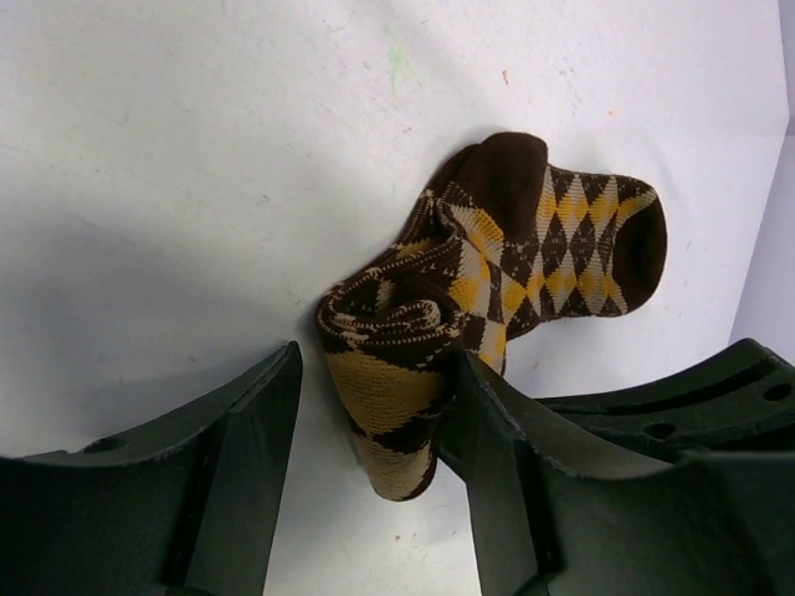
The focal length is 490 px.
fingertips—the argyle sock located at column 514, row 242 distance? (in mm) About 88 mm
